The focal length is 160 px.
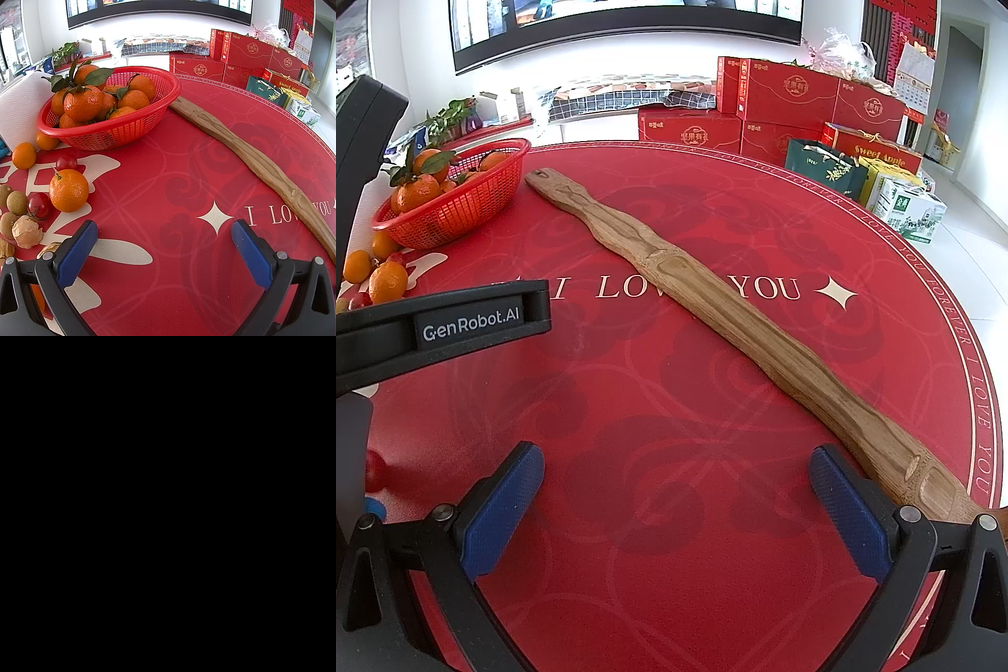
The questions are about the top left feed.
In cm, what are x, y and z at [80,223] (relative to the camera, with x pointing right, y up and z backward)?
(-7.1, -4.4, -10.9)

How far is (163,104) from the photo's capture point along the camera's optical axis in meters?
0.12

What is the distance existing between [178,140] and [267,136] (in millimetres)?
125

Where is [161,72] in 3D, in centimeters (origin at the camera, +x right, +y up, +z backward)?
(-0.8, 12.6, -18.3)

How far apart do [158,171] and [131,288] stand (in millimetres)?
99

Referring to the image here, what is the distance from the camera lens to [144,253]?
0.319 ft

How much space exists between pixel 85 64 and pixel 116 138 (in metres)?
0.11

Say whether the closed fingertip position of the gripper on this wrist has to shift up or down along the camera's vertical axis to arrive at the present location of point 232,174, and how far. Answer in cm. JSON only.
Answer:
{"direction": "up", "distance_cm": 3.6}

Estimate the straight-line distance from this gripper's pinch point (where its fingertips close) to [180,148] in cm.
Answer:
7.1

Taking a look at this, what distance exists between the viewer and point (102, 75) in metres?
0.14

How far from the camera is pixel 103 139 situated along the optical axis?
12.6cm

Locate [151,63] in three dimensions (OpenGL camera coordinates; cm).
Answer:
(-13.6, 91.2, -117.0)

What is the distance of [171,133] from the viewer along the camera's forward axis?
0.17 metres

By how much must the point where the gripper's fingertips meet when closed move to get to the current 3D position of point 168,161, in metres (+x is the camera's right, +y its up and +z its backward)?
(0.003, 0.047, -0.021)

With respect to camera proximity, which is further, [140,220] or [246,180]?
[246,180]

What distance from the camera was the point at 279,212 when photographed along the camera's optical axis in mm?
116

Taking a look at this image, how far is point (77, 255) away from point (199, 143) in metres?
0.15

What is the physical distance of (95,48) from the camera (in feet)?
3.66

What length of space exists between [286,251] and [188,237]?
0.09m

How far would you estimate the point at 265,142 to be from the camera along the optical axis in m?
0.17

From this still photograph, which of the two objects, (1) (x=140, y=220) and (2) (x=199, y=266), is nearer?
(2) (x=199, y=266)

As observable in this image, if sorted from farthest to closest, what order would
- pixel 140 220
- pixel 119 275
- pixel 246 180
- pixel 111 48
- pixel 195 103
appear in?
pixel 111 48 → pixel 195 103 → pixel 246 180 → pixel 140 220 → pixel 119 275

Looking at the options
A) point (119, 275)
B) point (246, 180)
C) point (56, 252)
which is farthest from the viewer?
point (246, 180)

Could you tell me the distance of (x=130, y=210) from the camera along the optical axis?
0.12 metres

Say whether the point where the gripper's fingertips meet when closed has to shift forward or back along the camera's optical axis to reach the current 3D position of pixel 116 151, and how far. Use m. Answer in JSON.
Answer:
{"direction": "forward", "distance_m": 0.029}

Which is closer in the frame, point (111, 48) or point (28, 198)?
point (28, 198)

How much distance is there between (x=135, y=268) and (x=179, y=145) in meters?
0.12
